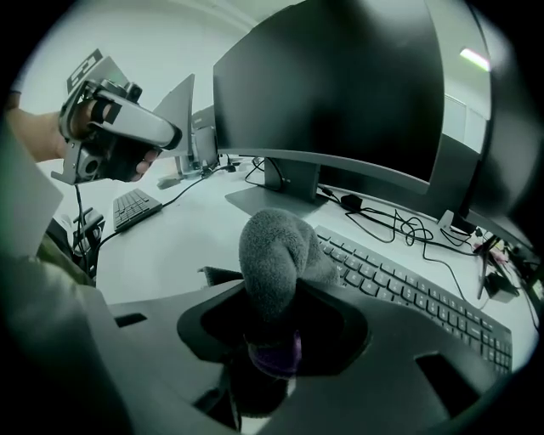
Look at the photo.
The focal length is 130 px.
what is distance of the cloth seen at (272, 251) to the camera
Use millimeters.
Roughly 92 mm.
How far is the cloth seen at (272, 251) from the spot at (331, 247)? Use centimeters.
10.1 cm or so.
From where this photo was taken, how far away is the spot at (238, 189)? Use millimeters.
The spot at (238, 189) sits about 390 mm away.
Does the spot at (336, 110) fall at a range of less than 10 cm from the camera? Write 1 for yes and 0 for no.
0
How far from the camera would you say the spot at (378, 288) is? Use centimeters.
Estimated at 10.3 cm.
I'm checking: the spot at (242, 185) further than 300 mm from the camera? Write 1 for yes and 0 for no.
1
